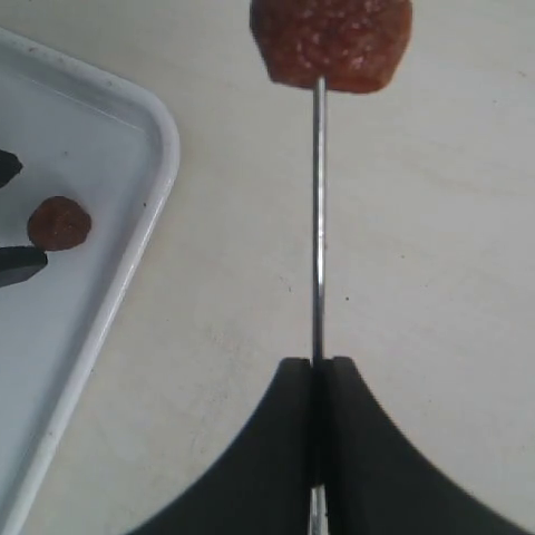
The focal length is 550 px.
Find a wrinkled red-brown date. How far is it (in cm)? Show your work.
Pixel: (349, 41)
Endpoints: (259, 46), (406, 46)
Span in the image = 406 − 259 = 147 px
Real span ≈ 2.7 cm
Distance from the camera = focal length × real span / span in the image = 550 × 2.7 / 147 = 10.1 cm
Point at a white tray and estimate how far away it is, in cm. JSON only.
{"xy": [94, 139], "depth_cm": 23.5}
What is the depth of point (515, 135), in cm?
18.4
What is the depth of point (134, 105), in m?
0.231
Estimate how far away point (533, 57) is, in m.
0.184
